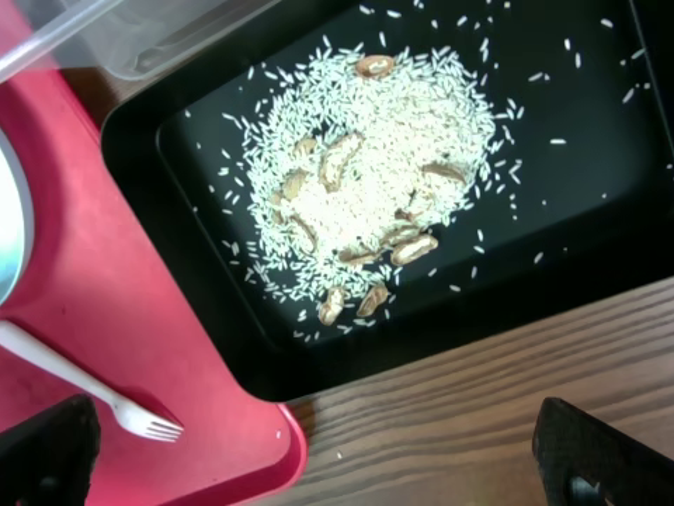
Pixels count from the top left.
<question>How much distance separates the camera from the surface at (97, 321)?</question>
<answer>The surface at (97, 321) sits about 12.4 inches away.</answer>
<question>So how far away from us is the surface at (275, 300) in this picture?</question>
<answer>Estimated at 11.4 inches.</answer>
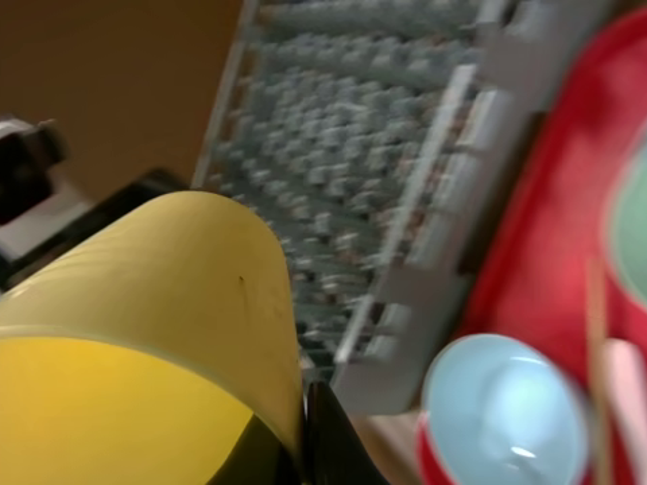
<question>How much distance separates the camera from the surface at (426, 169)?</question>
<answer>The surface at (426, 169) sits about 13.0 inches away.</answer>
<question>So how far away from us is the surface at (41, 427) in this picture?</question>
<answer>Estimated at 4.0 inches.</answer>
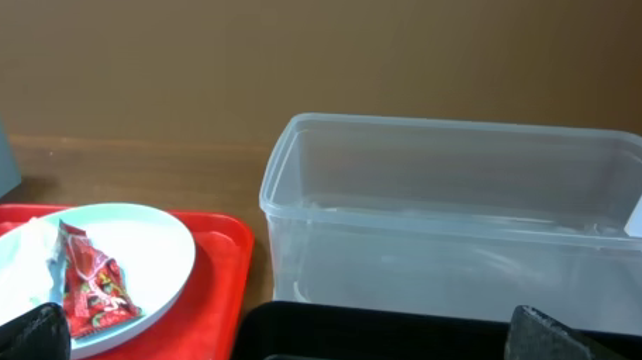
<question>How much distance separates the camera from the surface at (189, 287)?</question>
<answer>The surface at (189, 287) sits about 14.7 inches away.</answer>
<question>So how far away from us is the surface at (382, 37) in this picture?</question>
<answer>Estimated at 21.8 inches.</answer>
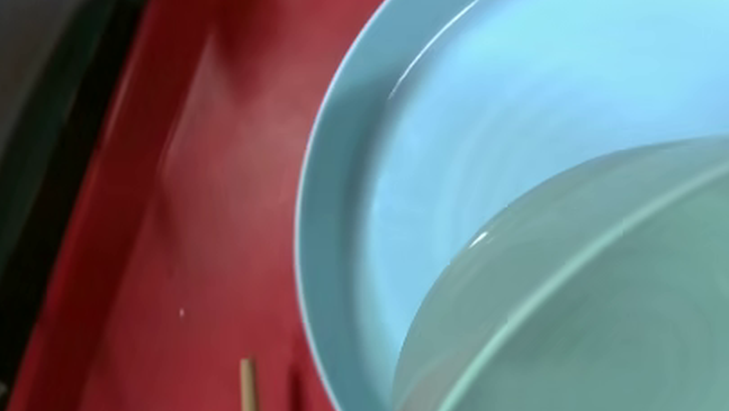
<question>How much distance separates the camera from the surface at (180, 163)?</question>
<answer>The surface at (180, 163) sits about 8.0 inches away.</answer>
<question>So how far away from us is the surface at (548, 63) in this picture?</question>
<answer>Estimated at 6.5 inches.</answer>
